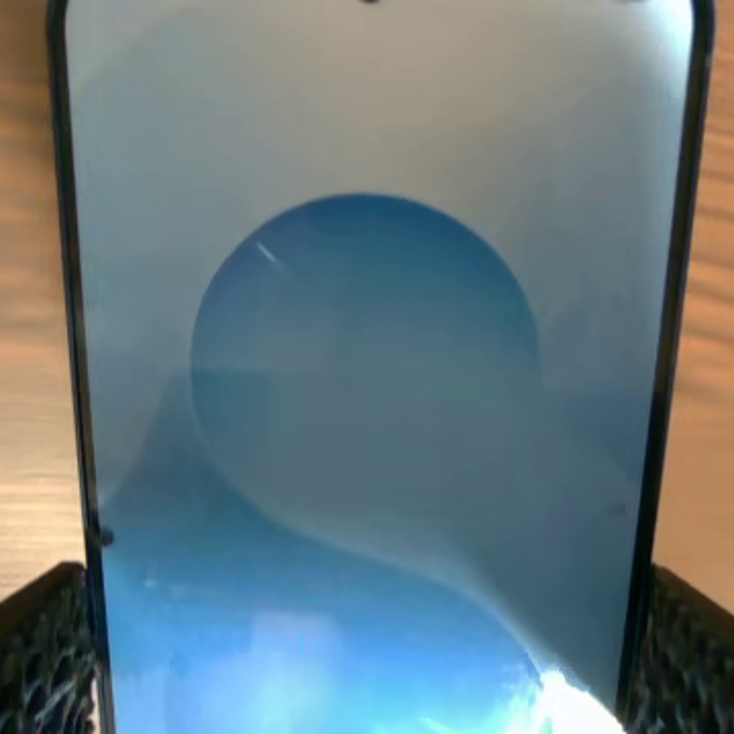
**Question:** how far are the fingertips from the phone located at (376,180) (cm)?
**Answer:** 5.8 centimeters.

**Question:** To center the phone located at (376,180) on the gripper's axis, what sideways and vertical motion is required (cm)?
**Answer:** 0.2 centimeters to the right and 5.8 centimeters up.

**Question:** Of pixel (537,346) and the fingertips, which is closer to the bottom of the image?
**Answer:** The fingertips.

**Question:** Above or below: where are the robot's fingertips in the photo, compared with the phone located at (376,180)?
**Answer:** Below.

